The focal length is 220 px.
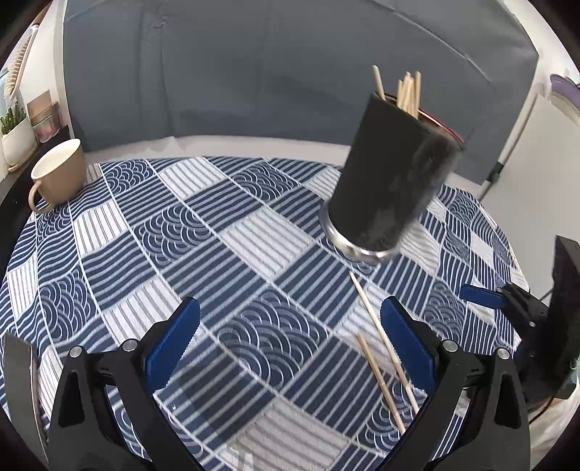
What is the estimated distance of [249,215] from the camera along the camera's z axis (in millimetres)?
258

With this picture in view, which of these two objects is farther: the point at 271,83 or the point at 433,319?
the point at 271,83

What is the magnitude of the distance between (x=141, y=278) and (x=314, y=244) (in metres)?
0.186

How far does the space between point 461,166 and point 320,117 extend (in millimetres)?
479

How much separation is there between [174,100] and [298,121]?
22.6cm

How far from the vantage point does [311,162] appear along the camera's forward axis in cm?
35.8

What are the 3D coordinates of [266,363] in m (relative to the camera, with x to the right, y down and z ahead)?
(-0.018, 0.101, 0.156)

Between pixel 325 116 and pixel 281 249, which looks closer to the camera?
pixel 281 249

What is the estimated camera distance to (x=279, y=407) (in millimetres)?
134

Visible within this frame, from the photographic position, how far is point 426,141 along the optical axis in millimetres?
141

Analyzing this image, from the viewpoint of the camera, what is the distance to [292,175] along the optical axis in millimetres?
331

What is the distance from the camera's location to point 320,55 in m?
0.272

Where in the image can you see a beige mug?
[60,175]

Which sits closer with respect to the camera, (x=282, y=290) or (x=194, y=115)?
(x=282, y=290)

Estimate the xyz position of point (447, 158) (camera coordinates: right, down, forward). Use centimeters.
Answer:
(13.6, -6.6, 14.9)

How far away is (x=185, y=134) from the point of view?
345 millimetres

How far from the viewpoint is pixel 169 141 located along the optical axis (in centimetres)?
34.5

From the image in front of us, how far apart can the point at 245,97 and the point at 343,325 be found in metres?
0.360
